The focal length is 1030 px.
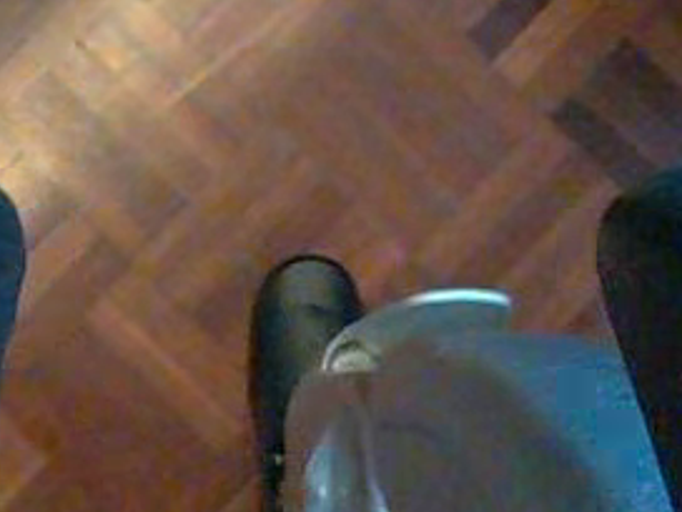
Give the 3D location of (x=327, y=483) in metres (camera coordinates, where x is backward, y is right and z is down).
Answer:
(-0.341, -0.006, 0.074)

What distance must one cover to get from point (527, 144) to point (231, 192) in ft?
0.619

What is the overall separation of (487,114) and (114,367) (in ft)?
0.926

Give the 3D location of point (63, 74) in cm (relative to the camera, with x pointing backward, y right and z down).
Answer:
(-61.3, -17.6, -11.4)

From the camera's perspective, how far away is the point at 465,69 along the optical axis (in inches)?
25.17

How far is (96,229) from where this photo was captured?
0.617 metres

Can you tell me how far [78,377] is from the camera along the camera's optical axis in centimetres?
61.7

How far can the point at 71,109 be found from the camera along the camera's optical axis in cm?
61.4

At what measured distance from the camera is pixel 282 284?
2.006 ft

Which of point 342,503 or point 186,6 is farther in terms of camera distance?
point 186,6

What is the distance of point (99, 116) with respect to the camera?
61.6cm

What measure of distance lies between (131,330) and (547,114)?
294mm

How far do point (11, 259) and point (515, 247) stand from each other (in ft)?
1.872

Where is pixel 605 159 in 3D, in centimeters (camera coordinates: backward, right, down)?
(-65.0, 16.3, -6.2)

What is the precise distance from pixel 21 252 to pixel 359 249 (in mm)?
541

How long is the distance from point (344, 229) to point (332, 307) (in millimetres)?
57

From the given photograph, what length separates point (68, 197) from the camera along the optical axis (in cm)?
61.5

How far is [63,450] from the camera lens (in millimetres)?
617

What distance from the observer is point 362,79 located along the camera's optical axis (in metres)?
0.633
